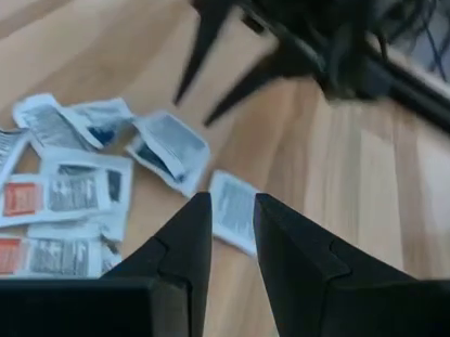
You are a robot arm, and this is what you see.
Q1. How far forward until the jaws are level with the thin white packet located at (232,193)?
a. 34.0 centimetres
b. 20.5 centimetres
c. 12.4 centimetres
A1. c.

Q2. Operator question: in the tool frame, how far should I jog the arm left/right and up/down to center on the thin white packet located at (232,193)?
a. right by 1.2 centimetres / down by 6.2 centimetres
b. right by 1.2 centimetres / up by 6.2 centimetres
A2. a.

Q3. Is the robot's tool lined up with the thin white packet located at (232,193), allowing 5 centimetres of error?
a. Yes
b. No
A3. b.

